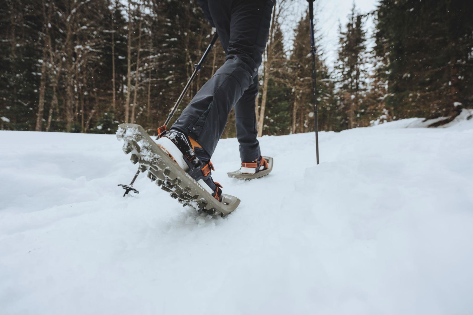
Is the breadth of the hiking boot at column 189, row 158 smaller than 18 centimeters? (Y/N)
Y
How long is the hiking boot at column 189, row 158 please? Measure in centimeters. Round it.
about 29 centimeters
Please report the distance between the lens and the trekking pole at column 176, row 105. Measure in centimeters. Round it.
about 130 centimeters
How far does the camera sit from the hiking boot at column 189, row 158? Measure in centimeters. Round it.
about 79 centimeters
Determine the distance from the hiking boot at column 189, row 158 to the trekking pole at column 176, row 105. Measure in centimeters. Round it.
about 61 centimeters
